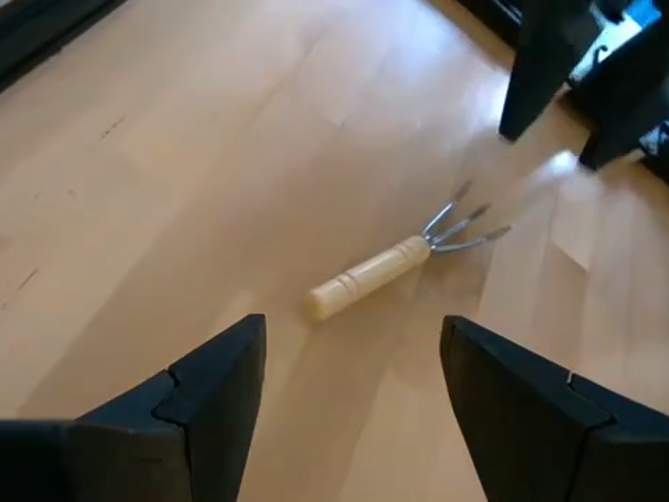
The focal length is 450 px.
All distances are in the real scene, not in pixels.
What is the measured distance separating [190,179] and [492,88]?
0.30m

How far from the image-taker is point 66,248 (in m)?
0.20

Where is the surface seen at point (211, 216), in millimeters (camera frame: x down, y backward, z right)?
(-18, -241, -67)

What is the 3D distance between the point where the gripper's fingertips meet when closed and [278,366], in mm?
129

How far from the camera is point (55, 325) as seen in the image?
0.614 feet

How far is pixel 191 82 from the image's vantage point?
268 millimetres

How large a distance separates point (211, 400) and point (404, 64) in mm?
360

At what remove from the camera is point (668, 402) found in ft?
1.20

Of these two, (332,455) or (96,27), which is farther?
(96,27)

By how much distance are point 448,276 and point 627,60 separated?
0.30 m

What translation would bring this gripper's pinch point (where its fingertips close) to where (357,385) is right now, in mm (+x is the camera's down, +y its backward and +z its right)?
(53, -135, 8)

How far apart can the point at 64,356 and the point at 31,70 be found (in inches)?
5.87

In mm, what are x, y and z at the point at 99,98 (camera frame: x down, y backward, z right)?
(-82, -236, -127)

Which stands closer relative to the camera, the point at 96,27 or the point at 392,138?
the point at 96,27

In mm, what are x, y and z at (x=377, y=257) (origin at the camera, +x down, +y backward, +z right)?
(4, -269, 25)

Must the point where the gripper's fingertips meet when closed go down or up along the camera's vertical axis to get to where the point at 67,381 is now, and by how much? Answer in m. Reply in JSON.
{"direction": "down", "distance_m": 0.035}

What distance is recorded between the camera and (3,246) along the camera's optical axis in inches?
7.44

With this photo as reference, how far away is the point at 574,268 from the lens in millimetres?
374

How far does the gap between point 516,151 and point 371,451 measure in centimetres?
28.5

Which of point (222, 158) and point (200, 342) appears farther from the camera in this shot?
point (222, 158)

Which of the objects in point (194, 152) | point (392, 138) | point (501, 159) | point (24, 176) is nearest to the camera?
point (24, 176)

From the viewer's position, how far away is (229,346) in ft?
0.28

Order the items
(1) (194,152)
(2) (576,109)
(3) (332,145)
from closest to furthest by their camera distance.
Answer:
(1) (194,152), (3) (332,145), (2) (576,109)

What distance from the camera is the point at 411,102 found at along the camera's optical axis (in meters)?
0.36

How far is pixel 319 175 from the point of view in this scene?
28.7 centimetres

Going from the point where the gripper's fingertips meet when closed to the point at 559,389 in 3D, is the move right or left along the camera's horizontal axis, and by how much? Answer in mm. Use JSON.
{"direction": "right", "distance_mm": 30}

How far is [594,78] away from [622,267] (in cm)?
19.2
